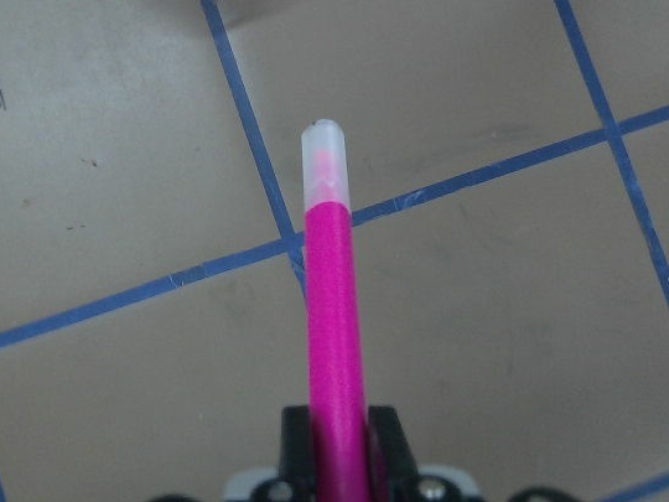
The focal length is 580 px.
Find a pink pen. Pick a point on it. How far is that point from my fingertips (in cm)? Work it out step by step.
Where the fingertips would meet: at (338, 445), depth ≈ 16.0 cm
Pink pen: at (333, 325), depth ≈ 16.0 cm
Ahead = object depth − fingertip depth = 16.0 − 16.0 = 0.0 cm
Right of the fingertips ≈ -0.1 cm
Down from the fingertips ≈ -3.3 cm
Total distance = √(ahead² + right² + down²) = √(0.0² + (-0.1)² + (-3.3)²) = 3.3 cm
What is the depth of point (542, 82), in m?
0.405
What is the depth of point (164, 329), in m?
0.390
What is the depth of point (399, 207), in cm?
39.8
